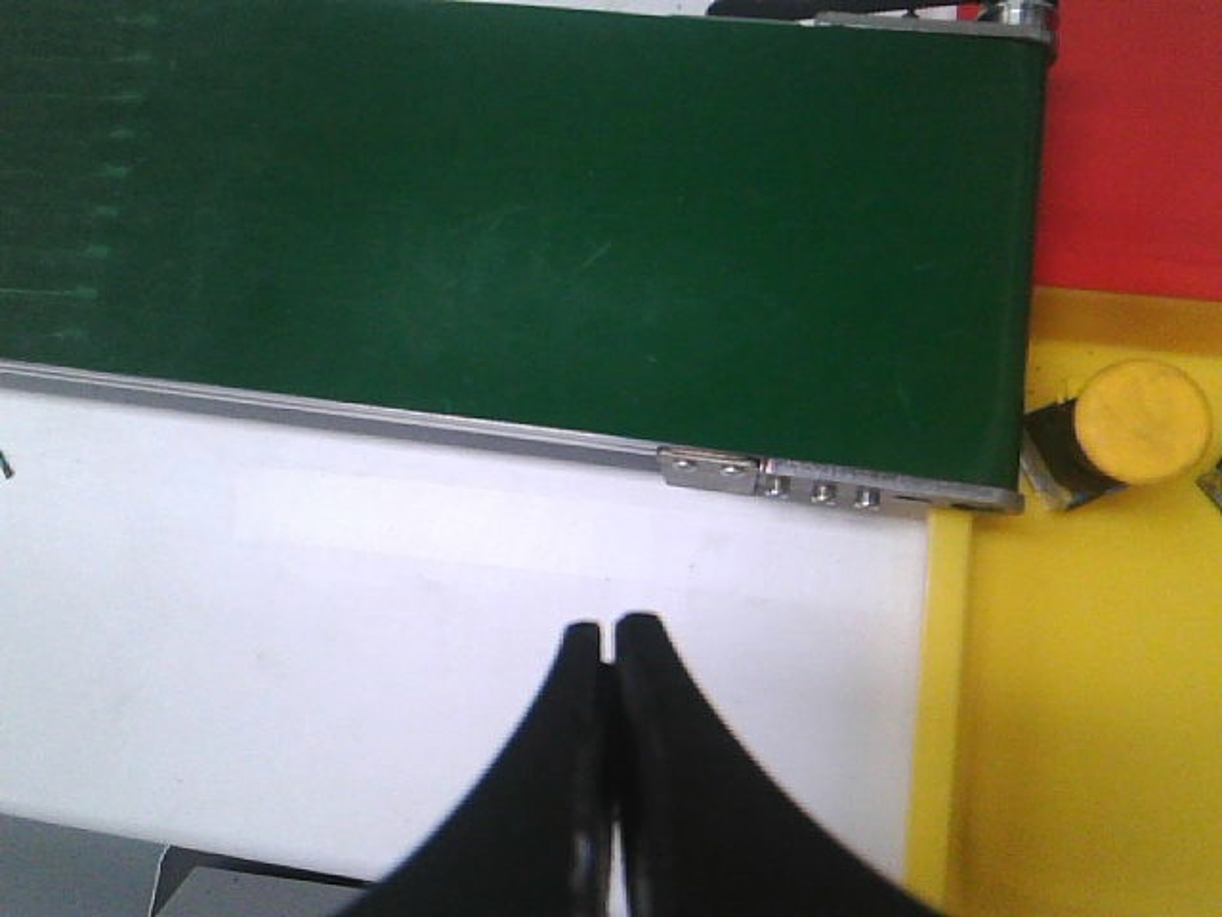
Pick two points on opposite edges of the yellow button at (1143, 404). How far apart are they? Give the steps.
Real size ≈ 3.6 cm
Endpoints: (1143, 360), (1143, 482)
Size in pixels = 482 - 360 = 122 px
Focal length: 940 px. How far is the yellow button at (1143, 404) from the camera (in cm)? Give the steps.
Depth = focal length · real size / size in pixels = 940 · 3.6 / 122 = 27.7 cm
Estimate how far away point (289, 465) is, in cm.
38.4
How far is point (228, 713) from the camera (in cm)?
36.8
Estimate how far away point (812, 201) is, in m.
0.309
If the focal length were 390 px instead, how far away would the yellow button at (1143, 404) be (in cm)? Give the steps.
Depth = focal length · real size / size in pixels = 390 · 3.6 / 122 = 11.5 cm
